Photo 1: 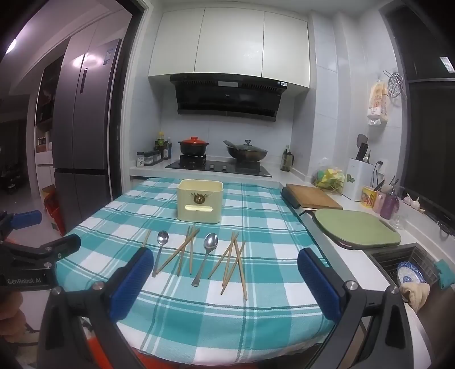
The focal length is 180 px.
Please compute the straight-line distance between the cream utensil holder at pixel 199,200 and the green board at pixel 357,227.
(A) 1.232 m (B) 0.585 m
(B)
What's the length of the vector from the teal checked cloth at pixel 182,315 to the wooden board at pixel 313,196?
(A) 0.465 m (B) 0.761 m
(B)
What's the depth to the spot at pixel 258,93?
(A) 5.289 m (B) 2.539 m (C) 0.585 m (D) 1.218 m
(D)
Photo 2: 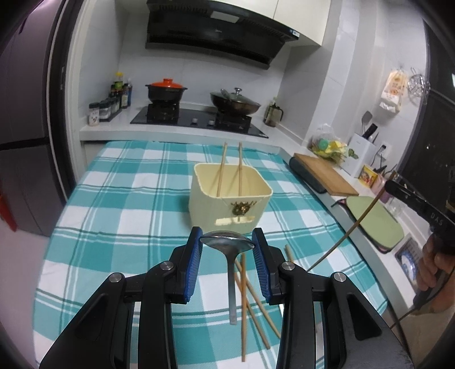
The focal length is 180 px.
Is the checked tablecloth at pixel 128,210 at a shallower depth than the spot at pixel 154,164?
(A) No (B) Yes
(B)
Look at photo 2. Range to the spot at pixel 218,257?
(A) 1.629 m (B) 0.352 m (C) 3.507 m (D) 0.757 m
(B)
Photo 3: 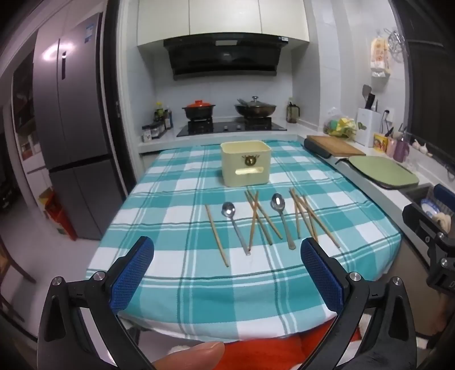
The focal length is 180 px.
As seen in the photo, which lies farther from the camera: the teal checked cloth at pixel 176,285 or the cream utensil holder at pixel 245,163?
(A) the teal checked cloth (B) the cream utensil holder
(B)
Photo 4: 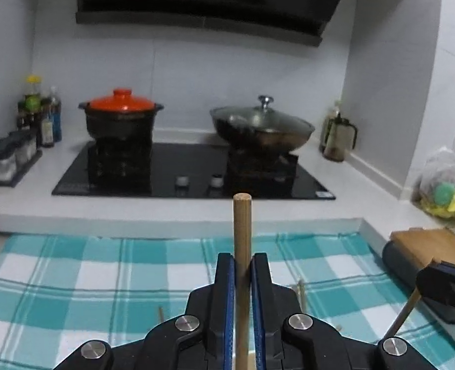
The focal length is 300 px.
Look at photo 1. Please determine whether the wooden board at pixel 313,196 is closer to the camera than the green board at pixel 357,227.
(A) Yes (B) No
(B)
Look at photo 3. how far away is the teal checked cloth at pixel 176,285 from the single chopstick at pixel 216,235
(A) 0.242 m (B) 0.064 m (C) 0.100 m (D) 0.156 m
(D)
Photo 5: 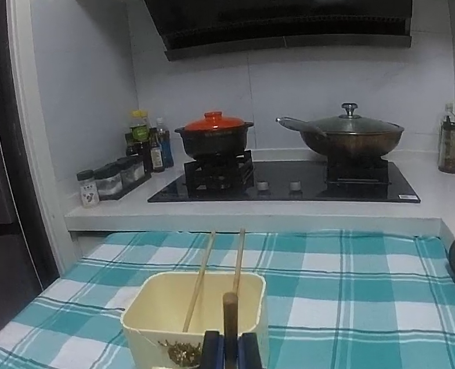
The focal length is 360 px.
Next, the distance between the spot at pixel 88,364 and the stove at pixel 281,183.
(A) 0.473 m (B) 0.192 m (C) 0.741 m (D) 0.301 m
(C)
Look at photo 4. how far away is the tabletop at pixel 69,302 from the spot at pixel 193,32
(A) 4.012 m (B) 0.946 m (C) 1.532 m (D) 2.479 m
(B)
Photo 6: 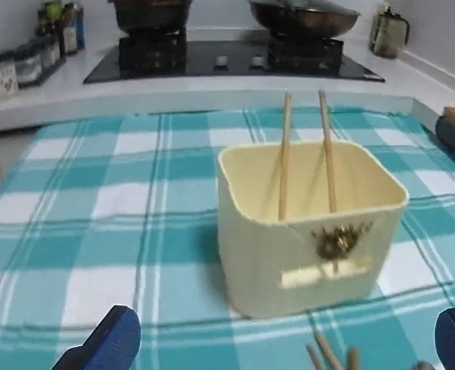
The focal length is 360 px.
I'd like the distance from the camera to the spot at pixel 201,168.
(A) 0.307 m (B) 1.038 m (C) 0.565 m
(C)
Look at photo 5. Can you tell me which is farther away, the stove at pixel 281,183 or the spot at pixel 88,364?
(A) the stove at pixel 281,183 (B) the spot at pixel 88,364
(A)
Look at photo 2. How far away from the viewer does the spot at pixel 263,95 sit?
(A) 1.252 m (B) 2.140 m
(A)
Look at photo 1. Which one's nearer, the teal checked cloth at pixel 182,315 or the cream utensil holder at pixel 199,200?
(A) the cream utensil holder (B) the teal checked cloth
(B)
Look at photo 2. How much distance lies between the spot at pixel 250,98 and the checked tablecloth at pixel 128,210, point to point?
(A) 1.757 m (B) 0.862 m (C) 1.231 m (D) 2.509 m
(C)
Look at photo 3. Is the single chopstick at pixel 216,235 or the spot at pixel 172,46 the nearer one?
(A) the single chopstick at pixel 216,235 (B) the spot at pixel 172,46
(A)
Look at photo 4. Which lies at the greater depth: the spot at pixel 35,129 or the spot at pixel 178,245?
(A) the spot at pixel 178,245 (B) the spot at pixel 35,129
(B)
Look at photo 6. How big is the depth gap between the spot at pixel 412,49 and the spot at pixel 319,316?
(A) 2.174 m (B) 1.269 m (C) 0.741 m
(C)
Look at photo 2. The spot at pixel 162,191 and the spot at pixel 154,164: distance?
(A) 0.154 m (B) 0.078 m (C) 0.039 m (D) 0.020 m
(A)
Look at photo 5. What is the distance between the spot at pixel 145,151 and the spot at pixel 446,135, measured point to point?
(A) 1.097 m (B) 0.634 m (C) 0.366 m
(A)
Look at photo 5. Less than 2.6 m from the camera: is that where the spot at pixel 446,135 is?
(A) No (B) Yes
(B)
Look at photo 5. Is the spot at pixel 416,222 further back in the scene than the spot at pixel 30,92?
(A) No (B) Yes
(A)
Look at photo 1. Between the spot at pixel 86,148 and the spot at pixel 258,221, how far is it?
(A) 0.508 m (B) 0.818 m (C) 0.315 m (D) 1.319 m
(D)
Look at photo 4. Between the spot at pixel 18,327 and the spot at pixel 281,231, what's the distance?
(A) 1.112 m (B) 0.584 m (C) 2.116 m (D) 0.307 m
(B)
